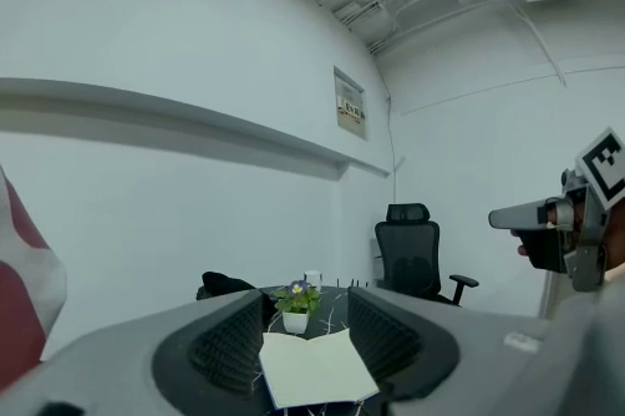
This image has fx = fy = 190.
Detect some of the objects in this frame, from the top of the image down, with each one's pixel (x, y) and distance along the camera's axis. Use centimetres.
1. black office chair: [408, 242], 128.0 cm
2. white cup: [313, 278], 71.3 cm
3. black bag: [214, 284], 53.4 cm
4. potted flower plant: [296, 303], 45.3 cm

